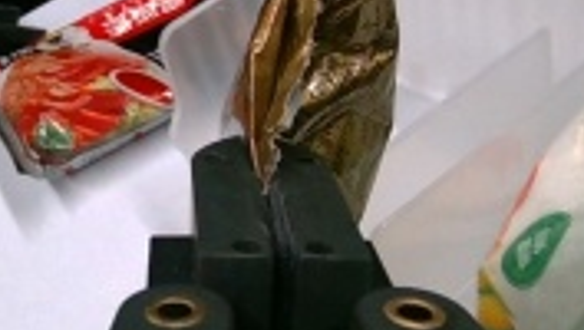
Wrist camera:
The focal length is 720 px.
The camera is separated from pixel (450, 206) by 26 cm.
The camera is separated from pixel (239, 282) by 8 cm.
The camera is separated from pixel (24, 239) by 37 cm.
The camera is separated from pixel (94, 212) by 38 cm.
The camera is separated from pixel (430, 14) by 35 cm.
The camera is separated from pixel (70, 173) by 41 cm.
